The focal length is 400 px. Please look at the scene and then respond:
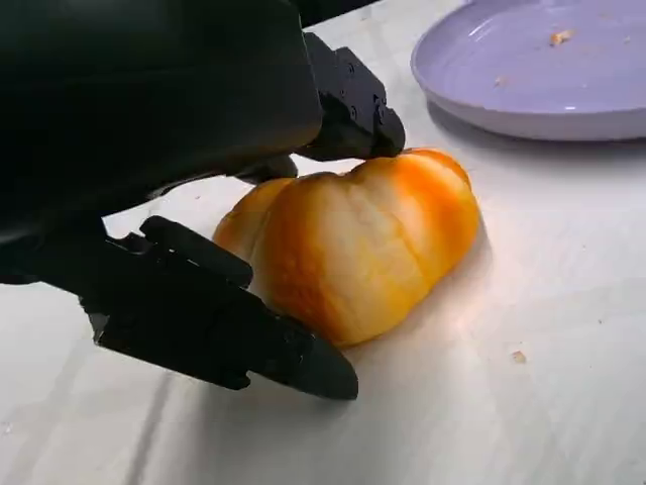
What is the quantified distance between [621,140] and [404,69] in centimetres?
16.6

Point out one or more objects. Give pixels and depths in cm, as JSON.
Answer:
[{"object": "roll", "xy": [353, 243], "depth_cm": 12.0}, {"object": "plate", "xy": [525, 91], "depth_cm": 21.6}]

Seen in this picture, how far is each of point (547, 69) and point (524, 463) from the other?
212mm

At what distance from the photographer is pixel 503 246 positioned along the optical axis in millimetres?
152

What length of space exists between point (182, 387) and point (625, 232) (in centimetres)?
17.3

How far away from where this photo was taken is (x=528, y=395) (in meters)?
0.112

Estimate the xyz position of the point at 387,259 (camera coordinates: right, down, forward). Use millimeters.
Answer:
(18, 5, 122)

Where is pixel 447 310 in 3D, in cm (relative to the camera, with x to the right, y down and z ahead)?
(4.2, 2.4, 14.0)

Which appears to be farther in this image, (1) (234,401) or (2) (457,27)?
(2) (457,27)

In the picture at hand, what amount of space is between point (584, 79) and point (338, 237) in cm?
18.0

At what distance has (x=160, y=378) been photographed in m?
0.161

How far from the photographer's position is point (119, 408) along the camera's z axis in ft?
0.514

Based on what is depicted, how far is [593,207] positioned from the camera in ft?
0.494

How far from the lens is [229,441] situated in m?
0.132

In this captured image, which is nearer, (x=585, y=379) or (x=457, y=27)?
(x=585, y=379)

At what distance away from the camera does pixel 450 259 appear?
5.29 inches

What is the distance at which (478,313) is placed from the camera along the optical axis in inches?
5.32

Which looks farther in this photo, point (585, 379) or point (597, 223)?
point (597, 223)
